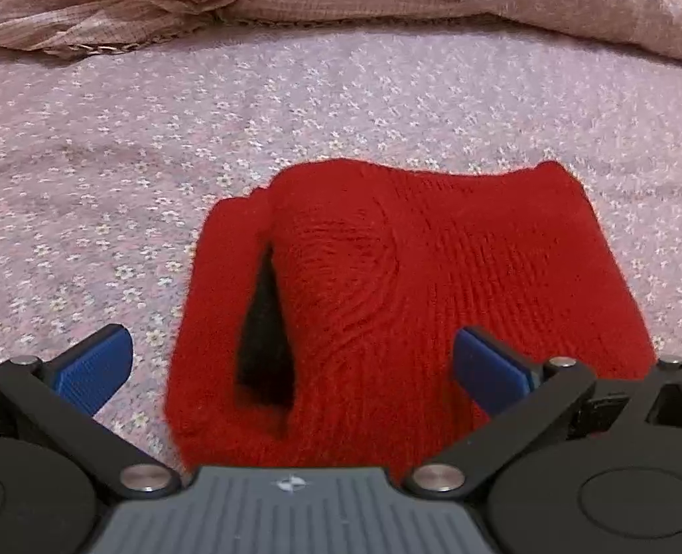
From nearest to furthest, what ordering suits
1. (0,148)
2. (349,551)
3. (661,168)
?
(349,551), (0,148), (661,168)

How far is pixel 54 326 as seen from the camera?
0.258 meters

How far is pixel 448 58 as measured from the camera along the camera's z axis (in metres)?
0.484

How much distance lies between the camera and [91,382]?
109mm

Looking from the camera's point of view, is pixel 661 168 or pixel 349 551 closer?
pixel 349 551

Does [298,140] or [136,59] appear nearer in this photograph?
[298,140]

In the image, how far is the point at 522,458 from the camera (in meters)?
0.068

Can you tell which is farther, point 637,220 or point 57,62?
point 57,62

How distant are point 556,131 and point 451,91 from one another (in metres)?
0.110

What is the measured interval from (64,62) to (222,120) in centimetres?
23.2

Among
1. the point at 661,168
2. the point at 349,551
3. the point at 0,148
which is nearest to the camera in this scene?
the point at 349,551

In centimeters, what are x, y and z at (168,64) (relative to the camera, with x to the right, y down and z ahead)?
(-17.5, -21.4, 45.0)

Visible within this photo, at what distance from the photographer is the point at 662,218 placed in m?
0.363

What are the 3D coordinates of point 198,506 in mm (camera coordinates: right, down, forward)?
(-17, 30, 57)

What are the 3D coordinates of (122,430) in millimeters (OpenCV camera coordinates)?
(-109, 81, 228)

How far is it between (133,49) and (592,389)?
21.39 inches

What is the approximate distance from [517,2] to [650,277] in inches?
14.89

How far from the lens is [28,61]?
45.0 centimetres

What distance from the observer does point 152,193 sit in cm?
33.4

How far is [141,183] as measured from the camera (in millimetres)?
339

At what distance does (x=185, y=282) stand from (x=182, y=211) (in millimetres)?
63

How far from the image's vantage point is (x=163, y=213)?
32.2 centimetres

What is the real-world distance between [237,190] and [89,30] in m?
0.297
